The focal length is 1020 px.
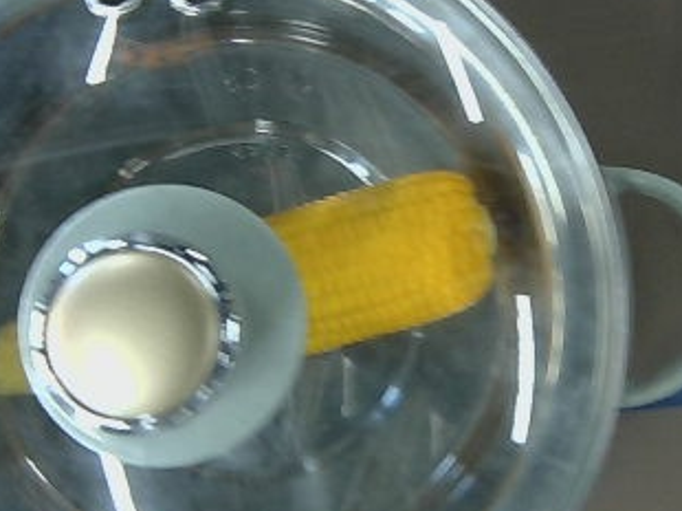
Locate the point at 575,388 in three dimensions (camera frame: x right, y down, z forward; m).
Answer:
(0.070, 0.040, 0.299)

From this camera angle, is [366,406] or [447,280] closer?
[447,280]

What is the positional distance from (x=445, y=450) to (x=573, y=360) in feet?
0.252

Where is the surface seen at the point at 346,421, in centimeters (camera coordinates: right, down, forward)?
(0.2, 6.0, 37.4)

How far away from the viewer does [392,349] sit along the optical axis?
14.54 inches

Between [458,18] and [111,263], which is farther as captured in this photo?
[458,18]

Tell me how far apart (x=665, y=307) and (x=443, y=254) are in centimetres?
13.2

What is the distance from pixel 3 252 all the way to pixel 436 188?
5.49 inches

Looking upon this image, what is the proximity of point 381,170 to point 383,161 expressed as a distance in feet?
0.035

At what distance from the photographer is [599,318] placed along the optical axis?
0.944ft

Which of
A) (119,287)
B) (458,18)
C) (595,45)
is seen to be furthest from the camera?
(595,45)

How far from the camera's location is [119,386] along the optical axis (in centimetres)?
22.8

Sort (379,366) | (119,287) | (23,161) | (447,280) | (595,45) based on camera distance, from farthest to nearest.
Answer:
1. (595,45)
2. (379,366)
3. (23,161)
4. (447,280)
5. (119,287)

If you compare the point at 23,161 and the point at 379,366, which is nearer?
the point at 23,161

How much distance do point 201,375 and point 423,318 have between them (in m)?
0.099

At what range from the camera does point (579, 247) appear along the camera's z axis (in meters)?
0.291

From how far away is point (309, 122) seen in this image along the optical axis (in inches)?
14.33

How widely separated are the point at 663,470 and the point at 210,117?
0.223 m

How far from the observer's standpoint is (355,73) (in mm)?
339

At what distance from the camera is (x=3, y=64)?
0.306 m

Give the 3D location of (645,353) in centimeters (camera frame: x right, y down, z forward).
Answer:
(12.2, 3.9, 39.8)

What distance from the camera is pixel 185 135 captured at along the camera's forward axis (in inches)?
14.28

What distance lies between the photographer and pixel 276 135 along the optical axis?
1.208 feet
